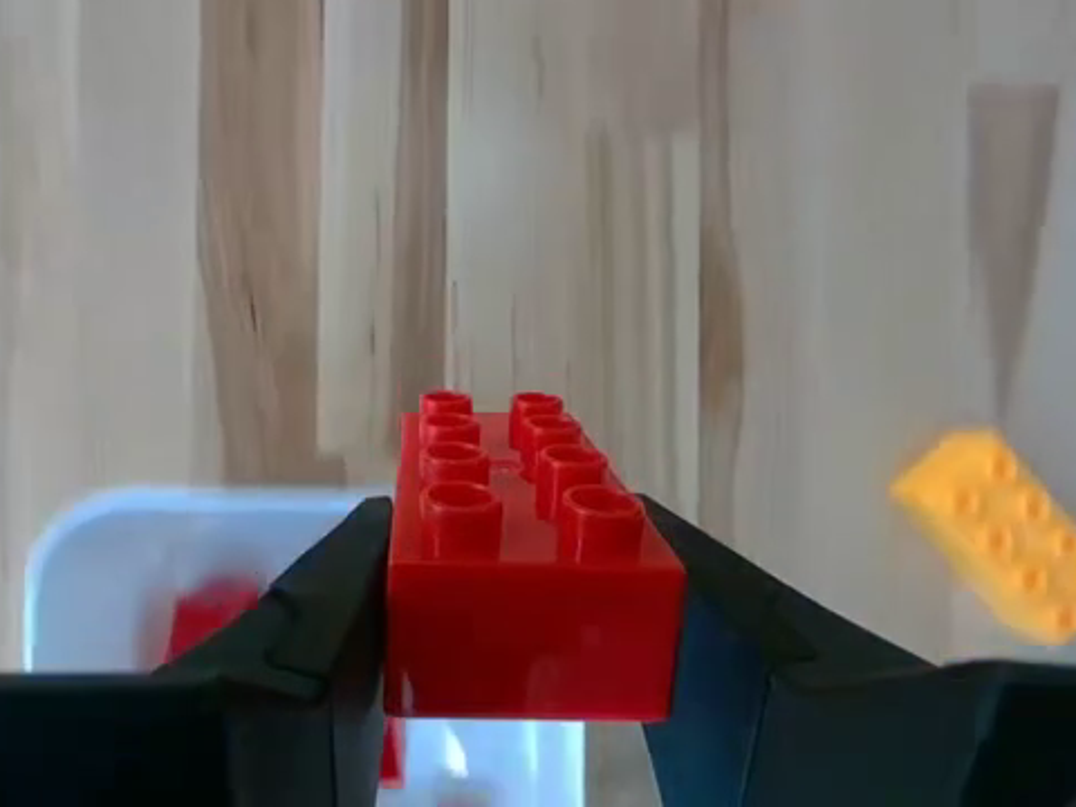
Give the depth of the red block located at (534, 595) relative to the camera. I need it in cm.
7.6 cm

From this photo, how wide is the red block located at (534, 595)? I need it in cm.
3.2 cm

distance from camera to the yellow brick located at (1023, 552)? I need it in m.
0.229 m

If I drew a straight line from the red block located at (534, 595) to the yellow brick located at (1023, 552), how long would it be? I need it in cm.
23.4 cm

